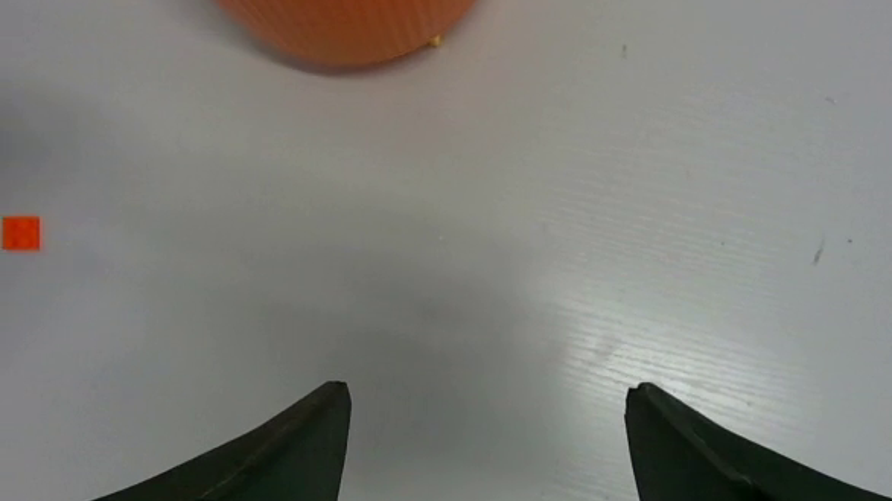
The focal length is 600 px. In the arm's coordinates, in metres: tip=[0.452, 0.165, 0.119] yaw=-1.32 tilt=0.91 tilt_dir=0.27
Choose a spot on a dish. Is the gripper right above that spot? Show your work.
Dish: pixel (367, 5)
Spot straight below the gripper: (497, 369)
Error right in the picture ≈ -0.044 m
Error up in the picture ≈ 0.134 m
Picture right, in the arm's axes = (cos(yaw), sin(yaw)) = (cos(-1.32), sin(-1.32)) = (0.248, -0.969)
Picture up, in the arm's axes = (-sin(yaw), cos(yaw)) = (0.969, 0.248)
Move = error right × picture right + error up × picture up = -0.044 × (0.248, -0.969) + 0.134 × (0.969, 0.248) = (0.119, 0.076) m
Goal = tip + move = (0.452, 0.165) + (0.119, 0.076) = (0.571, 0.241) m
Distance to move = √(0.119² + 0.076²) = 0.141 m
Lined up (within 0.02 m)? 0.141 ≥ 0.02, so no
